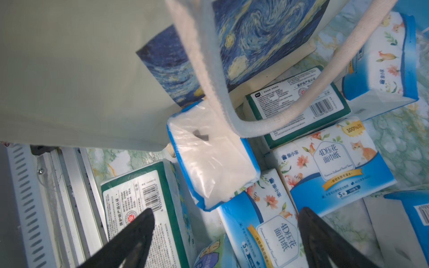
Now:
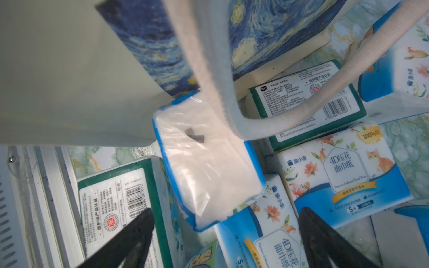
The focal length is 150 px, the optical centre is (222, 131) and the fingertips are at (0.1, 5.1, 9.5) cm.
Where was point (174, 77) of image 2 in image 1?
[183, 91]
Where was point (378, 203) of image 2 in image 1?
[364, 188]
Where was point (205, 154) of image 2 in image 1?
[210, 149]
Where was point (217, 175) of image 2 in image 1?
[220, 165]
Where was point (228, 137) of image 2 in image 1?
[228, 134]
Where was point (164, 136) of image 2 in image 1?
[176, 137]
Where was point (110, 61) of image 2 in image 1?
[137, 84]
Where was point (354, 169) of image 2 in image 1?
[341, 159]
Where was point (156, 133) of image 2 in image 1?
[170, 136]
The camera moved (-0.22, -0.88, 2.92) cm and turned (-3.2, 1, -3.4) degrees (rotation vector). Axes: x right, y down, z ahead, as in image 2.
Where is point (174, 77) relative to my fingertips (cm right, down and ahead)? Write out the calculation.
Match in image 1: (183, 91)
Lens distortion: small
Corrected for the turn = (183, 91) rotated by (3.2, -1, 3.4) degrees = (182, 79)
Disparity in x = 182 - 174 = 8 px, too small to triangulate
Estimated depth ≈ 12.0 cm
Right of the camera ≈ -3.9 cm
Down from the camera ≈ -4.0 cm
Offset = (right, down, depth) - fingertips = (-3.9, -4.0, 12.0) - (0.1, 5.1, 9.5) = (-4.0, -9.1, 2.5) cm
If I closed now, would that point be between the fingertips? no
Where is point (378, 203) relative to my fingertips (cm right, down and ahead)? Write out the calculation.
Match in image 1: (364, 188)
Lens distortion: small
Corrected for the turn = (364, 188) rotated by (3.2, -1, 3.4) degrees = (353, 186)
Disparity in x = 353 - 378 = -25 px
Pixels from centre = 353 - 222 = 131 px
Depth = (focal length · move right - pixels from centre · move ahead) / disparity = (150 · (-0.22) - 131 · 2.92) / (-25) = (-33 - 382.52) / (-25) = -415.52 / (-25) = 16.6 cm
Right of the camera ≈ 17.3 cm
Down from the camera ≈ 7.5 cm
Offset = (right, down, depth) - fingertips = (17.3, 7.5, 16.6) - (0.1, 5.1, 9.5) = (17.2, 2.4, 7.1) cm
If I closed now, would that point be between the fingertips? no
